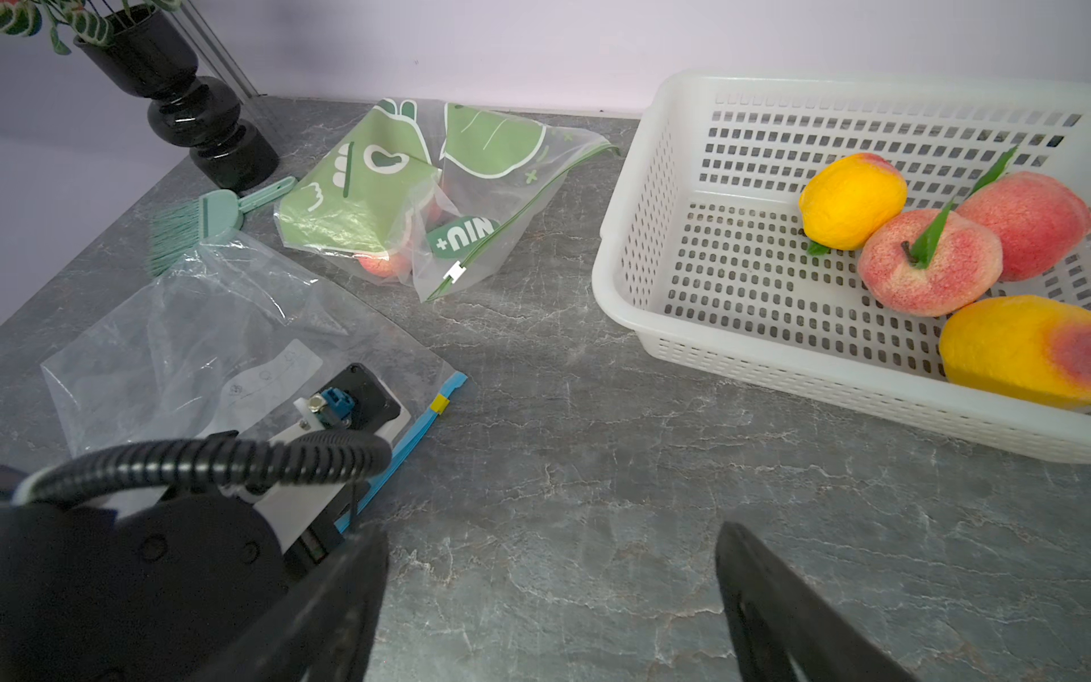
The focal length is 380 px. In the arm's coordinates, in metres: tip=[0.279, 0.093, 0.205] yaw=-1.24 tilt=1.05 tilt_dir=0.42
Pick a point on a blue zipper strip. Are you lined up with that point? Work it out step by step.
Blue zipper strip: at (422, 424)
Going straight down, the gripper lands at: (592, 581)
Gap right in the picture ≈ -0.137 m
Gap up in the picture ≈ 0.104 m
Picture right, in the arm's axes = (cos(yaw), sin(yaw)) = (cos(-1.24), sin(-1.24)) = (0.325, -0.946)
Picture up, in the arm's axes = (-sin(yaw), cos(yaw)) = (0.946, 0.325)
Move = gap right × picture right + gap up × picture up = -0.137 × (0.325, -0.946) + 0.104 × (0.946, 0.325) = (0.054, 0.163) m
Goal = tip + move = (0.279, 0.093) + (0.054, 0.163) = (0.333, 0.256) m
Length of the move = √(0.054² + 0.163²) = 0.172 m
Lined up (within 0.02 m)? 0.172 ≥ 0.02, so no
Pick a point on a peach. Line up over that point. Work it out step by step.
Peach: at (926, 292)
Going straight down, the gripper lands at: (592, 581)
Gap right in the picture ≈ 0.247 m
Gap up in the picture ≈ 0.161 m
Picture right, in the arm's axes = (cos(yaw), sin(yaw)) = (cos(-1.24), sin(-1.24)) = (0.325, -0.946)
Picture up, in the arm's axes = (-sin(yaw), cos(yaw)) = (0.946, 0.325)
Move = gap right × picture right + gap up × picture up = 0.247 × (0.325, -0.946) + 0.161 × (0.946, 0.325) = (0.233, -0.181) m
Goal = tip + move = (0.279, 0.093) + (0.233, -0.181) = (0.512, -0.088) m
Length of the move = √(0.233² + (-0.181)²) = 0.295 m
Lined up before the move (within 0.02 m)? 0.295 ≥ 0.02, so no
